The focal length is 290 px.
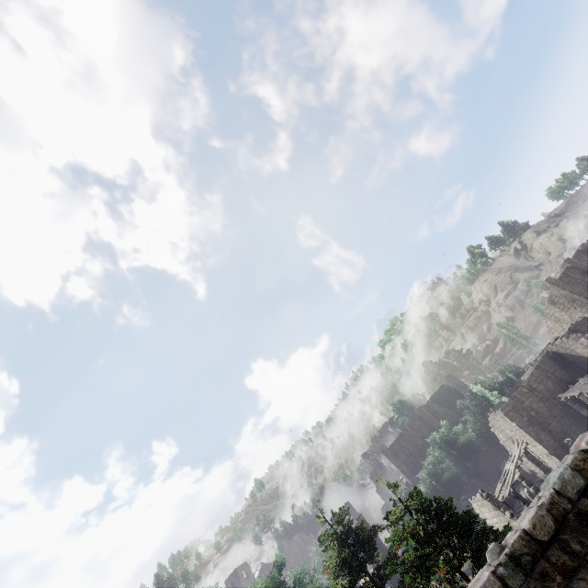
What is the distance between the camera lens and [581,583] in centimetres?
563

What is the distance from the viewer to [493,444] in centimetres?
4703

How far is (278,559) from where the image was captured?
104 ft

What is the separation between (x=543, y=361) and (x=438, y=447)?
17273 millimetres

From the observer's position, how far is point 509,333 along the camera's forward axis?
79.7 metres

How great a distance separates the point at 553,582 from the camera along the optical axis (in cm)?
571

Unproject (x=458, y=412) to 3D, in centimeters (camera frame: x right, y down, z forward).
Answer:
(2824, 2037, 5034)

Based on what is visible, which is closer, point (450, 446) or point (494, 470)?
point (450, 446)

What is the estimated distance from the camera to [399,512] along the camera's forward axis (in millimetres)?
12742

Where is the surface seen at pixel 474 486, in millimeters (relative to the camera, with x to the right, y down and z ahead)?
(27594, 29420, 44938)

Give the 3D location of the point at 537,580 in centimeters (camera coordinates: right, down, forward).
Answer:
(477, 562, 577)

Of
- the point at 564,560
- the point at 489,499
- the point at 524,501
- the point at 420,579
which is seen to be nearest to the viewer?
the point at 564,560

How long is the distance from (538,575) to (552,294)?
45020 millimetres

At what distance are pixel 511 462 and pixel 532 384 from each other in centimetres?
953

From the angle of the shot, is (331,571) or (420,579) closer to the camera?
(420,579)

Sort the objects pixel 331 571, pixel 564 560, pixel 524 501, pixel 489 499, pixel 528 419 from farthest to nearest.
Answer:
pixel 528 419, pixel 524 501, pixel 489 499, pixel 331 571, pixel 564 560

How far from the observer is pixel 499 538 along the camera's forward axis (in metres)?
12.4

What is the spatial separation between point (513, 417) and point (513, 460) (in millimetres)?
4444

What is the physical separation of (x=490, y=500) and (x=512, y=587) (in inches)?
811

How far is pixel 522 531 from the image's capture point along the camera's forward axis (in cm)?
622

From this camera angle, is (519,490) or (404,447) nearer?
(519,490)

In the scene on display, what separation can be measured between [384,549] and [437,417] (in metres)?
23.1

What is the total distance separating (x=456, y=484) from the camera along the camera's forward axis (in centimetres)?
3797
